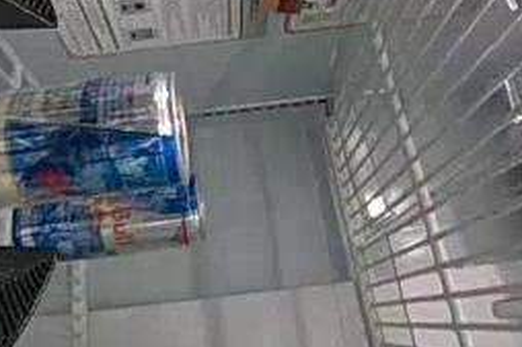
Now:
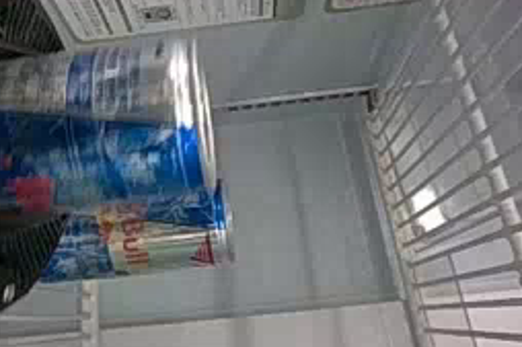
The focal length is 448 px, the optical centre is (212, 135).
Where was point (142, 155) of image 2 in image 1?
[134, 156]
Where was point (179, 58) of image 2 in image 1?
[162, 87]
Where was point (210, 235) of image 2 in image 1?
[186, 220]
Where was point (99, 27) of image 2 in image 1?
[90, 44]
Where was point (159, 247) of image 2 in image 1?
[143, 231]
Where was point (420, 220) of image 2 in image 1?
[367, 210]
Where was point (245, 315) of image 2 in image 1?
[216, 296]
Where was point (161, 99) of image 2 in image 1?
[148, 118]
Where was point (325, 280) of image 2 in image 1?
[288, 264]
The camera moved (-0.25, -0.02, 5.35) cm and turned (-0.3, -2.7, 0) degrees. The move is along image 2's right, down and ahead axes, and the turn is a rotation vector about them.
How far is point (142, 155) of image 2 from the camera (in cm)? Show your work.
In image 1: (134, 156)
Lens distortion: small
Without the rotation = (134, 156) rotated by (0.3, 2.7, 0) degrees = (156, 154)
Shift in x = 156 - 142 = 14 px
Pixels from centre = 156 - 212 = -56 px
Depth = (focal length × move right - pixels from centre × move ahead) / shift = (448 × (-0.25) - (-56) × 5.35) / 14 = (-112 - (-299.6)) / 14 = 187.6 / 14 = 13.4 cm
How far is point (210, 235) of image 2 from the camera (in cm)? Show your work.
In image 1: (186, 220)
Lens distortion: small
Without the rotation = (186, 220) rotated by (0.3, 2.7, 0) degrees = (207, 217)
Shift in y = 217 - 235 = -18 px
Pixels from centre = 217 - 135 = 82 px
Depth = (focal length × move down - pixels from centre × move ahead) / shift = (448 × (-0.02) - 82 × 5.35) / (-18) = (-8.96 - 438.7) / (-18) = -447.66 / (-18) = 24.9 cm
